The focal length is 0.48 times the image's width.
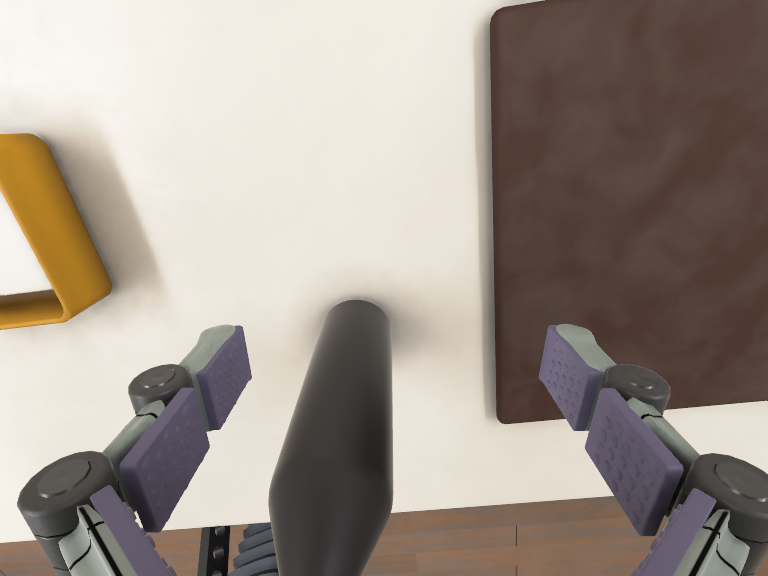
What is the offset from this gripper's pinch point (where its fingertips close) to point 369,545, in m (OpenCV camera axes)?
(-0.010, 0.095, 0.036)

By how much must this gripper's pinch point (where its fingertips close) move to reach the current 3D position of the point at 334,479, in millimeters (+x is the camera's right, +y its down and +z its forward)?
(-27, 67, 40)

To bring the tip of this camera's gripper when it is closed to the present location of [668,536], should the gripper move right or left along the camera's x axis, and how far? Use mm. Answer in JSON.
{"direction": "right", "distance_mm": 45}

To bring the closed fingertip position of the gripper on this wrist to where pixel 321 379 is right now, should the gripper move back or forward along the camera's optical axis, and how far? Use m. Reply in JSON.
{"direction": "forward", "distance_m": 0.106}

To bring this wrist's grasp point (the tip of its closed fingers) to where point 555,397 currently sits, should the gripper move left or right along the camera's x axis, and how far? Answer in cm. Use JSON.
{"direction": "right", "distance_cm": 5.3}

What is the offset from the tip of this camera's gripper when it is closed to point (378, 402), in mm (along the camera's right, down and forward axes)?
(-7, 48, 98)

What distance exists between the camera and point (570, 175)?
0.286 m

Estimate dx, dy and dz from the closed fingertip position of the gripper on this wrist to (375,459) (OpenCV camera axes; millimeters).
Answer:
(-8, 66, 58)

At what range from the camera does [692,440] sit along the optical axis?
415 mm

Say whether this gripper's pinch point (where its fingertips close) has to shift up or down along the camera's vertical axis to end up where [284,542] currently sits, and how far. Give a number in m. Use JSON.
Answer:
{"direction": "down", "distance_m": 0.089}

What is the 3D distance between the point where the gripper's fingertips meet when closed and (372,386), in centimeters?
11.4

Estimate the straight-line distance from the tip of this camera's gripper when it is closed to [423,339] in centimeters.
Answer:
23.4

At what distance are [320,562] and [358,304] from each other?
8.09 inches

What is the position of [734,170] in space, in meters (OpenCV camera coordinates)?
(0.261, -0.088, 0.283)

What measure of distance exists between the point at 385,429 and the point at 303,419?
4.8 centimetres

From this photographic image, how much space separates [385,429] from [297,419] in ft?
0.170

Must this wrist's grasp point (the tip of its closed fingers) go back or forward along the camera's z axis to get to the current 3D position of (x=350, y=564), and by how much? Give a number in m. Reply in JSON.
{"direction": "forward", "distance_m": 0.024}

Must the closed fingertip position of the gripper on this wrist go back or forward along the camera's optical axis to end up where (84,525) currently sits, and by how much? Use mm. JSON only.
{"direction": "back", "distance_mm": 70}

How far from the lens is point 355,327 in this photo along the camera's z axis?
30.0cm

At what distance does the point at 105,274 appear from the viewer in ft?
1.105
